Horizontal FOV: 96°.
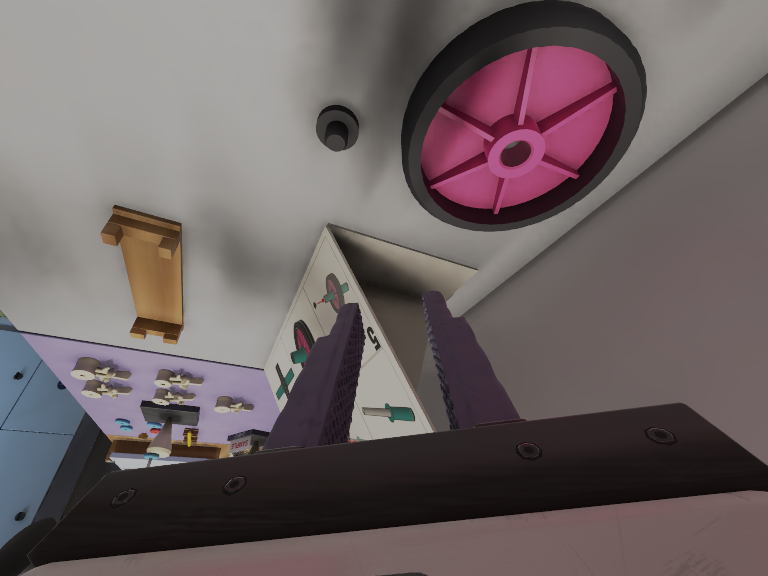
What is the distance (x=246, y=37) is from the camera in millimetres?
225

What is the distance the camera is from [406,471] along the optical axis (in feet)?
0.216

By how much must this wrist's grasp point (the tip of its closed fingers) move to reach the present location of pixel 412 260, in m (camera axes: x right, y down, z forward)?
(0.028, -0.049, 0.198)

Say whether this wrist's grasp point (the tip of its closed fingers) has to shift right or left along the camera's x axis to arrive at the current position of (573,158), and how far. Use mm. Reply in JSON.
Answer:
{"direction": "right", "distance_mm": 155}

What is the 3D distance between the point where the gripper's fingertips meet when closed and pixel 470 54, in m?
0.166

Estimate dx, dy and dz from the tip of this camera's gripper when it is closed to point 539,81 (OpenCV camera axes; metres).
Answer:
(0.103, -0.161, 0.034)

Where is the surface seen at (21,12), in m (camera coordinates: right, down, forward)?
(-0.225, -0.171, 0.214)

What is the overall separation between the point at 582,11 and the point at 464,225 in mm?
166

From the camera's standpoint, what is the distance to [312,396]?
0.377ft

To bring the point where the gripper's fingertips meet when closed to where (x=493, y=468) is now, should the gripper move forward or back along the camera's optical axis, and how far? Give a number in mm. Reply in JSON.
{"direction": "back", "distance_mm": 144}

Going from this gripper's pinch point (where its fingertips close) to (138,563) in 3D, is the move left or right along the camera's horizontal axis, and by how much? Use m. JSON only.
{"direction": "left", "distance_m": 0.046}

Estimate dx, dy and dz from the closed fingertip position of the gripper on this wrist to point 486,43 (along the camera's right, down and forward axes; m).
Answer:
(0.055, -0.162, -0.002)

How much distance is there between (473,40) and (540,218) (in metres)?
0.166

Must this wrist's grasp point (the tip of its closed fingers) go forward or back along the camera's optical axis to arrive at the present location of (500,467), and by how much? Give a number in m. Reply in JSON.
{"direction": "back", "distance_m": 0.144}

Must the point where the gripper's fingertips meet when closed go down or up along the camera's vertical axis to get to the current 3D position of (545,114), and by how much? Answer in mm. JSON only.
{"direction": "up", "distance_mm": 148}

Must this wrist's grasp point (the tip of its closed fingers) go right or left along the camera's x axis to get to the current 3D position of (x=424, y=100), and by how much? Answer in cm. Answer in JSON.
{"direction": "right", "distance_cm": 2.2}

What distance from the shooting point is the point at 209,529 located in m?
0.061

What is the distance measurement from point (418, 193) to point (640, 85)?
0.162 meters

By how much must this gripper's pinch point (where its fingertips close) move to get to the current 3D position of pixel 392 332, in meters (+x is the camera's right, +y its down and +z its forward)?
(0.005, 0.038, 0.214)

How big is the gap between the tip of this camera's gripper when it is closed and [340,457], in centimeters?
13.8
